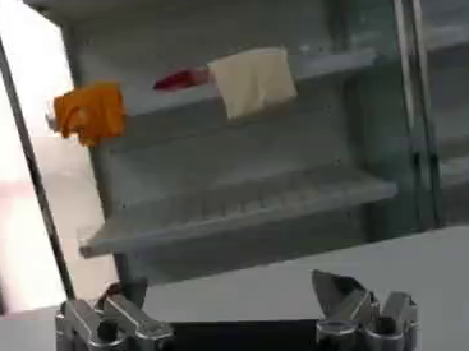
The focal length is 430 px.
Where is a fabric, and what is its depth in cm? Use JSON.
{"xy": [252, 77], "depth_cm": 110.6}
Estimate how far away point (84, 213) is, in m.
1.796
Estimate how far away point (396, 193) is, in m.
1.171
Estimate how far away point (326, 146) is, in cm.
150.5
